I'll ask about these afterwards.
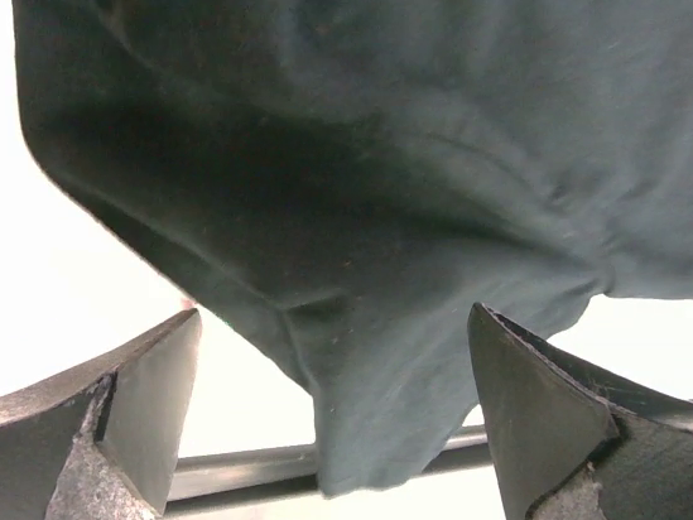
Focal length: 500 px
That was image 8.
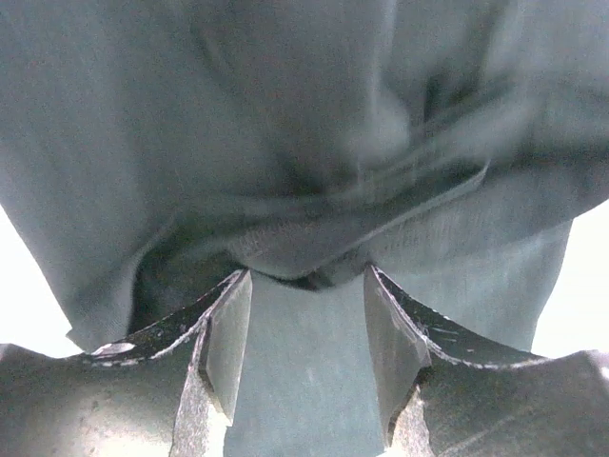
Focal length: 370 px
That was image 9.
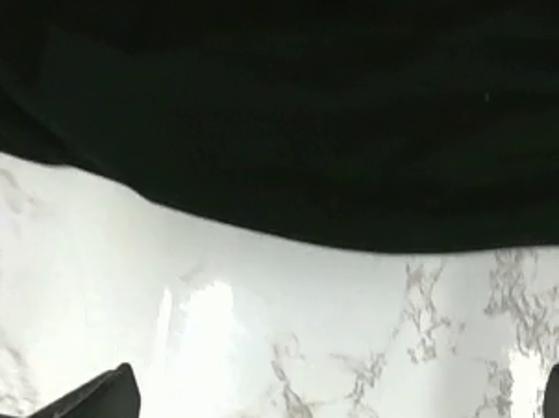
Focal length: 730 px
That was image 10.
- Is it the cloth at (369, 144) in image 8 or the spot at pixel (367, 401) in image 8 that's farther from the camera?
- The spot at pixel (367, 401) in image 8
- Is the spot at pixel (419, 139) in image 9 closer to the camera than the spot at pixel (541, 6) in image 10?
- Yes
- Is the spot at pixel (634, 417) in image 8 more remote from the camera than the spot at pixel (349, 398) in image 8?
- No
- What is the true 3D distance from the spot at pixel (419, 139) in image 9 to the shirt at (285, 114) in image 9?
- 55 mm
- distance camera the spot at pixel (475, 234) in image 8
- 174 mm
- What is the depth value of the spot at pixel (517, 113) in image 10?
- 282 mm
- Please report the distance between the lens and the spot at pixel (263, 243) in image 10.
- 327 mm
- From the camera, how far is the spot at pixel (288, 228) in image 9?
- 147 mm
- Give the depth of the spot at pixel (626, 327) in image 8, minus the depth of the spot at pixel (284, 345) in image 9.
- 83 mm
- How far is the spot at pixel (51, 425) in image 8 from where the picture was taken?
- 72 mm
